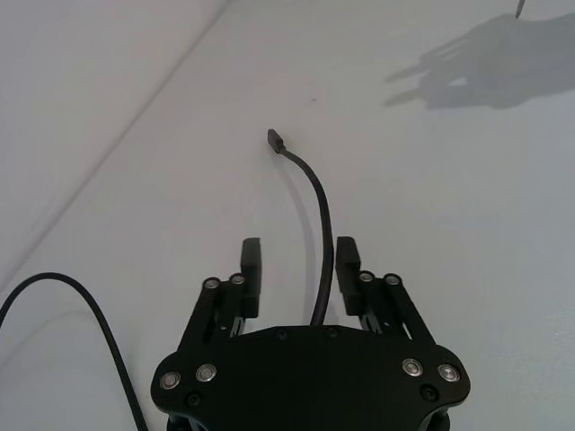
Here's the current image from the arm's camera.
Looking through the camera, the spot at <39, 81> is about 40 cm away.
Looking through the camera, the spot at <50, 347> is about 29 cm away.
Looking through the camera, the spot at <50, 329> is about 31 cm away.
